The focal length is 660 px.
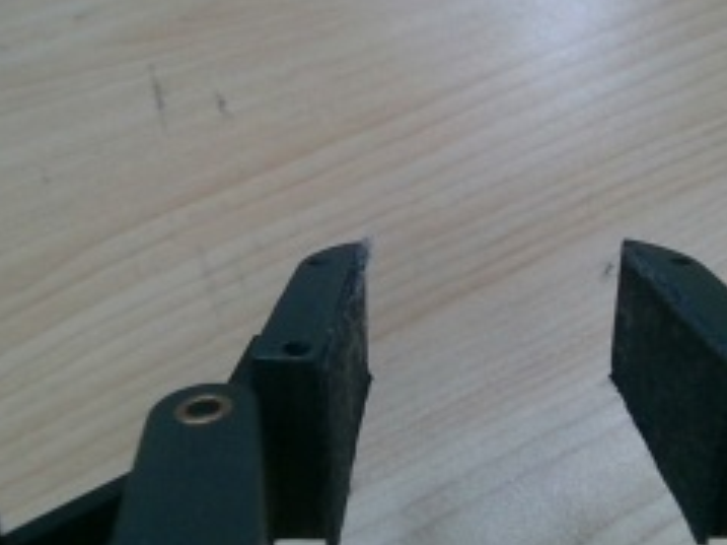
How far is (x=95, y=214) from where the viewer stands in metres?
0.218

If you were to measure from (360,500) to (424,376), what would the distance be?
3.3cm

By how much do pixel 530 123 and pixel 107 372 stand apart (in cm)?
14.5

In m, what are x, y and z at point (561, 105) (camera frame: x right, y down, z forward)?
(0.065, -0.055, 0.211)

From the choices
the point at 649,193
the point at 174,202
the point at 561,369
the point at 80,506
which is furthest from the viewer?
the point at 174,202

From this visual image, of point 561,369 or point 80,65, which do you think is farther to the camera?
point 80,65

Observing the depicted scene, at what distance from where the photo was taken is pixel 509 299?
0.173m

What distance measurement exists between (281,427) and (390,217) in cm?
12.4

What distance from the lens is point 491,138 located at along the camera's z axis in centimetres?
20.8

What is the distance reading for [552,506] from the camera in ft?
0.461

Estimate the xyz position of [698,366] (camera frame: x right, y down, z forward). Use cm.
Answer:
(4.0, 1.1, 7.5)

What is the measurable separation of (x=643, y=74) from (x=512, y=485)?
0.479 feet

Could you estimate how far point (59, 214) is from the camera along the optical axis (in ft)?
0.724

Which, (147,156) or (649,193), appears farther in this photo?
(147,156)

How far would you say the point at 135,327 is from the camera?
18.9 cm

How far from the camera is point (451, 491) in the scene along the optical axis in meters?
0.147

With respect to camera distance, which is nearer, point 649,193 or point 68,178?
point 649,193

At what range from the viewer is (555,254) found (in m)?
0.178

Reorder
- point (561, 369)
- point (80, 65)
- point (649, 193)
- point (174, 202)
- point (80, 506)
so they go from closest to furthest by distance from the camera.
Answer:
point (80, 506)
point (561, 369)
point (649, 193)
point (174, 202)
point (80, 65)

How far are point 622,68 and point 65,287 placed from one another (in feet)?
0.626

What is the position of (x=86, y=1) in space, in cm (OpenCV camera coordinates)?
(-12.1, -11.9, 29.8)

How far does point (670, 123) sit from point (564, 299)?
0.247 feet

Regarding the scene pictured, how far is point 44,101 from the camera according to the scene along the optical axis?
258 mm
